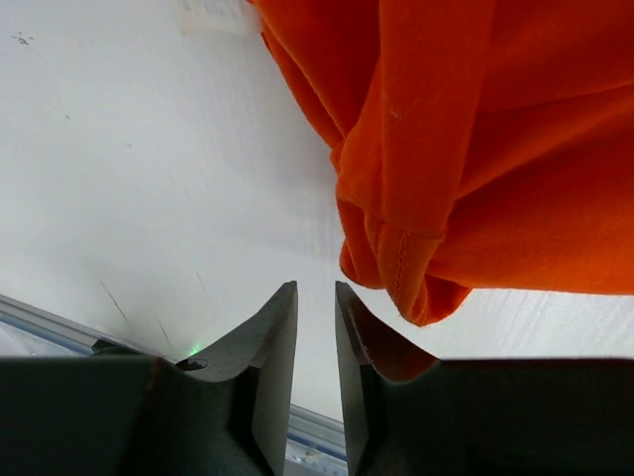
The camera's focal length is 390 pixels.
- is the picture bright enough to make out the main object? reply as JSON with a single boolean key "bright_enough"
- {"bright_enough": true}
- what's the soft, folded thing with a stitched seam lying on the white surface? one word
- Fabric
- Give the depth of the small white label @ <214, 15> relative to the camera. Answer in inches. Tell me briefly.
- Looks like 4.5 in.
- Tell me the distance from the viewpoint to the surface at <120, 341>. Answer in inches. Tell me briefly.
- The camera is 14.6 in from the surface at <120, 341>.
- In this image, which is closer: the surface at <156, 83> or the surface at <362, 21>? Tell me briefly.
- The surface at <362, 21> is the nearer one.
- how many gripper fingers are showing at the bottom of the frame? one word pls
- Two
